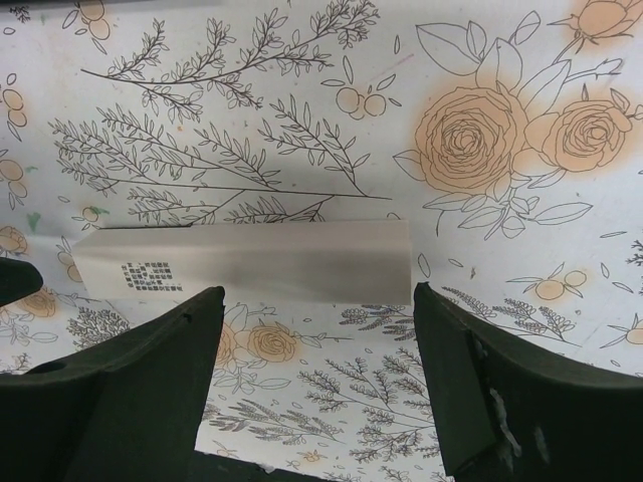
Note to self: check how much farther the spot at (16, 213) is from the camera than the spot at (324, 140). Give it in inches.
Approximately 2 inches.

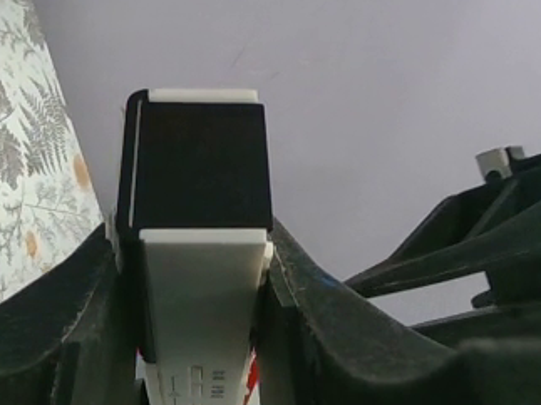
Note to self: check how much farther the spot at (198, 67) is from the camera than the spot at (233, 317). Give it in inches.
Approximately 24 inches.

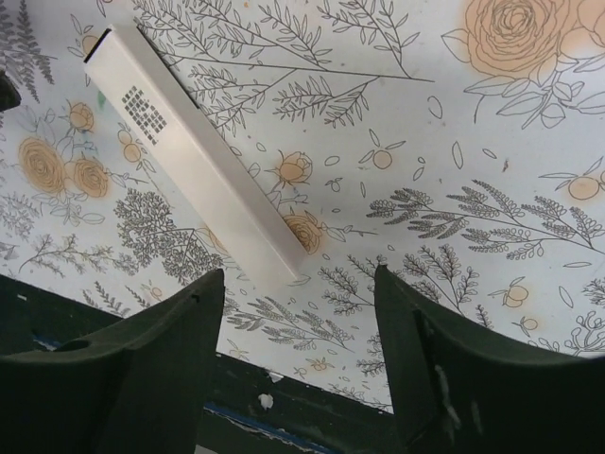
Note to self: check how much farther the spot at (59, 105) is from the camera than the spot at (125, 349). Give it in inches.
Approximately 6 inches.

